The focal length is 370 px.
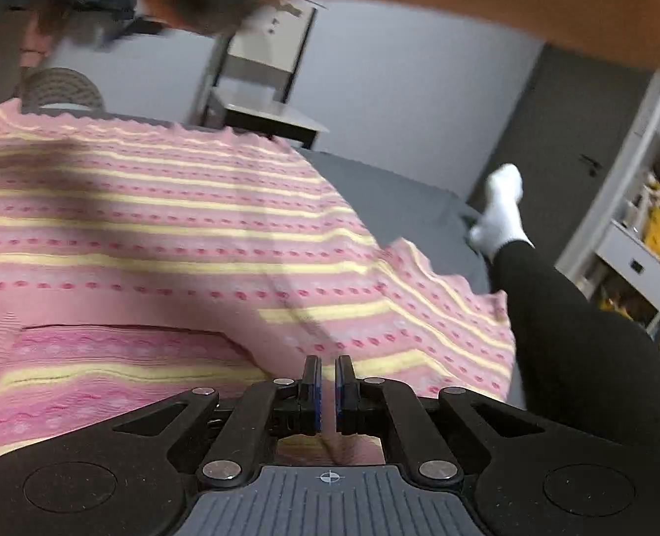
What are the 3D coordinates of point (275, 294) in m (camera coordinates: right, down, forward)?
(-0.040, 0.019, 0.269)

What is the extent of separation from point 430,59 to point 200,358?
2234mm

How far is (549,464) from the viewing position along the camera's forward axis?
0.053 metres

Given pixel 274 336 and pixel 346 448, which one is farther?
pixel 274 336

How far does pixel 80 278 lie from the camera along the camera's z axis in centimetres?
20.3

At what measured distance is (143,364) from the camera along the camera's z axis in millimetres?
183

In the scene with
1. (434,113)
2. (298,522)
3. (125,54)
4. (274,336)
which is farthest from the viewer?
(434,113)

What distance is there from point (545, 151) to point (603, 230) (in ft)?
3.086

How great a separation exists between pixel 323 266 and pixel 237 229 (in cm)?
8.6

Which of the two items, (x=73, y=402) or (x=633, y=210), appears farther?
(x=633, y=210)

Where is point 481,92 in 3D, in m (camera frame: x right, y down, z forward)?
(1.056, -1.233, 2.211)

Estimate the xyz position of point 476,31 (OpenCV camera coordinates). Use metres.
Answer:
(0.941, -1.525, 1.882)

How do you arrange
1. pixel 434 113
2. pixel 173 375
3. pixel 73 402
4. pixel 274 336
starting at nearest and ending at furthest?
pixel 73 402 < pixel 173 375 < pixel 274 336 < pixel 434 113

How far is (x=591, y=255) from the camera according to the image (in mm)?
1690

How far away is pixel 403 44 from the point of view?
1762mm

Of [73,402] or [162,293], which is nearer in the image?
[73,402]

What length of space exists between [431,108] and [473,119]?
0.441m

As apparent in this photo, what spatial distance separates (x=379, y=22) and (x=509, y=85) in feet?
4.142

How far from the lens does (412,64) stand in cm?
186.4

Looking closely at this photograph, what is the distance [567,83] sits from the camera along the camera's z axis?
205.0 cm

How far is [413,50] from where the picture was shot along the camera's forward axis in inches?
71.16

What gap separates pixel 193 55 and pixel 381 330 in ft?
5.250

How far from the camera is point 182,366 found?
0.639 feet
